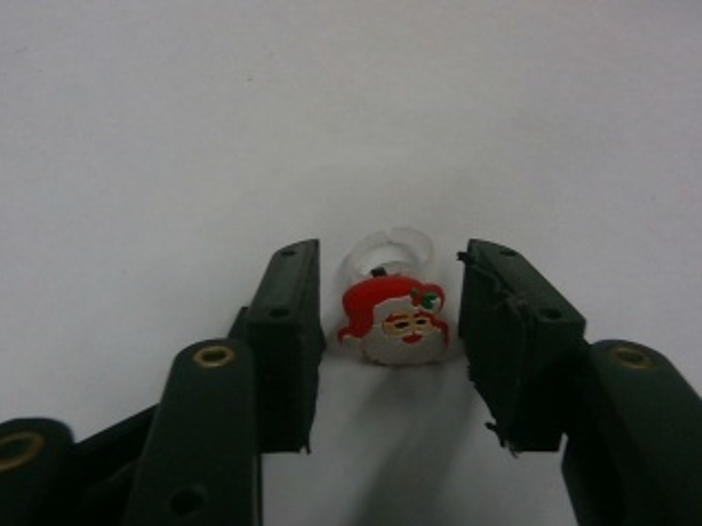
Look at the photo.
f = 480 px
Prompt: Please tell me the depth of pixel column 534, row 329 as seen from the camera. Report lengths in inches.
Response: Roughly 2.7 in from the viewpoint.

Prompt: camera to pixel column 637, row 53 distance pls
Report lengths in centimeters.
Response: Its depth is about 15.5 cm.

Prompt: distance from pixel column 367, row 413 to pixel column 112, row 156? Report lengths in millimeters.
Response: Around 103 mm, point to point.

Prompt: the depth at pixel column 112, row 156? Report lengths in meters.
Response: I'd estimate 0.138 m.

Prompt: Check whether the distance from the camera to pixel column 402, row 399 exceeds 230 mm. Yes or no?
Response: No.

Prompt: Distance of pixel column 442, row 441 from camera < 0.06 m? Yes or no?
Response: No.

